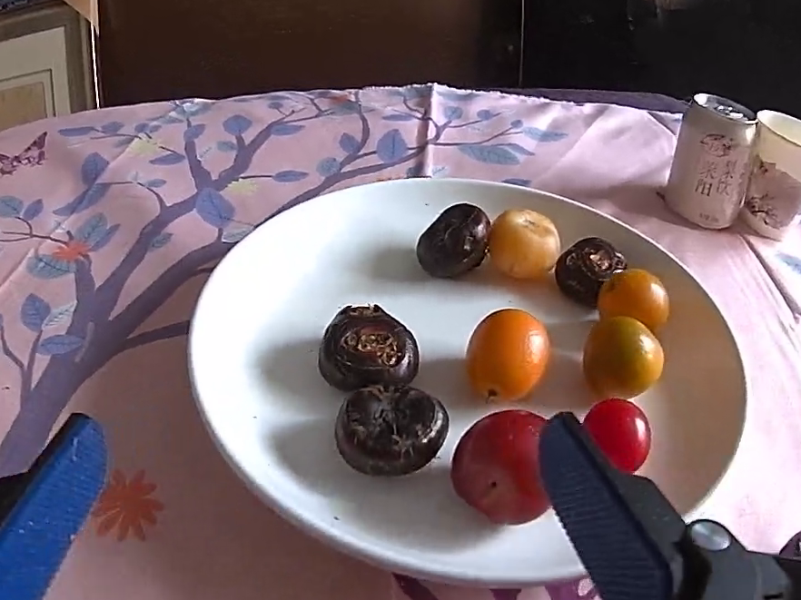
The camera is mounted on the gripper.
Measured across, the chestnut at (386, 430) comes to 1.6 inches.
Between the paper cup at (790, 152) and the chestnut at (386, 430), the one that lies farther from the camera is the paper cup.
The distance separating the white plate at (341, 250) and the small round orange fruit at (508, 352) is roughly 4.8 inches.
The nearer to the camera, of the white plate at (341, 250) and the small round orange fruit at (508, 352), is the small round orange fruit.
